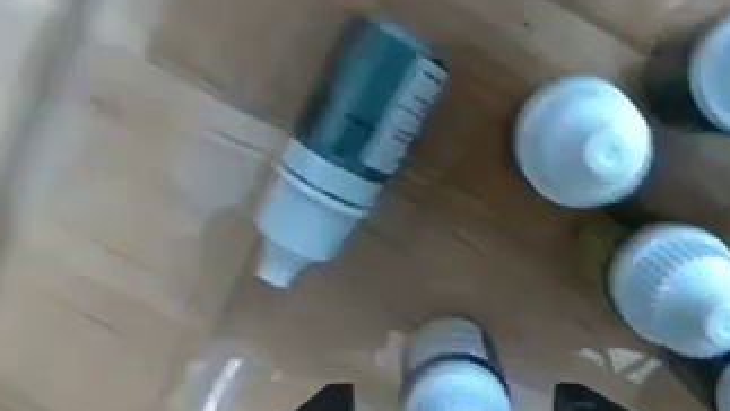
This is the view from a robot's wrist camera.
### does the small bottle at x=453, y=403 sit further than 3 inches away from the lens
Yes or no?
Yes.

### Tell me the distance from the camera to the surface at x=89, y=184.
5.8 inches.

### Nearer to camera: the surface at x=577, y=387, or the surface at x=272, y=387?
The surface at x=577, y=387.

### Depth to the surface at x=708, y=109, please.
4.2 inches.

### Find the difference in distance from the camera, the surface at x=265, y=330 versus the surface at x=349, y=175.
1.0 inches.

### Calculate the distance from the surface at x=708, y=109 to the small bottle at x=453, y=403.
2.2 inches.

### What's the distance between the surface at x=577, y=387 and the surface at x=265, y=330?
2.7 inches.

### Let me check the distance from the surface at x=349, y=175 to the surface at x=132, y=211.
2.0 inches.

